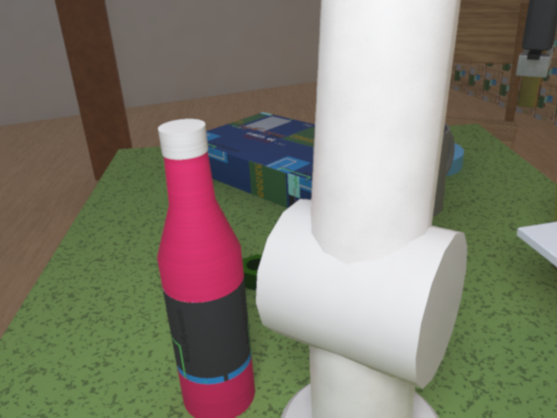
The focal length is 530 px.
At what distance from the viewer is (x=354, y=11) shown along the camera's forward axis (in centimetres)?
23.6

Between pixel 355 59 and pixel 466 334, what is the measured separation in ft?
1.11

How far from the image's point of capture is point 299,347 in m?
0.49

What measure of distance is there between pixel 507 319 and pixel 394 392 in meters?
0.25

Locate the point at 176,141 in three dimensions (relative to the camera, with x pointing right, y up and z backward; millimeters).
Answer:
(-63, 42, -328)

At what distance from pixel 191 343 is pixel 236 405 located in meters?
0.07

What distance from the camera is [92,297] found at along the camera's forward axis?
1.889 feet

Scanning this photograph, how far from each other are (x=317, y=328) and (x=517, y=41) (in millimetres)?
1621

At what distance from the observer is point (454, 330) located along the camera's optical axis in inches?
19.57

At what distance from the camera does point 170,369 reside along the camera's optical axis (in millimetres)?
470

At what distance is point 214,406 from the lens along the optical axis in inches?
16.06

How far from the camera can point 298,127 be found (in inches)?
35.15

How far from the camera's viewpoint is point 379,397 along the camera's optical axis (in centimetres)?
30.6

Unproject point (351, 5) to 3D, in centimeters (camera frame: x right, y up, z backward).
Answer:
(3.2, 9.0, -23.6)

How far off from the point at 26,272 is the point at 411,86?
198.0 centimetres

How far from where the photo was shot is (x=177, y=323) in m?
0.38

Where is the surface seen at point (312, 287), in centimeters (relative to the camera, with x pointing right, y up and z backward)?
(1.8, -4.1, -27.9)
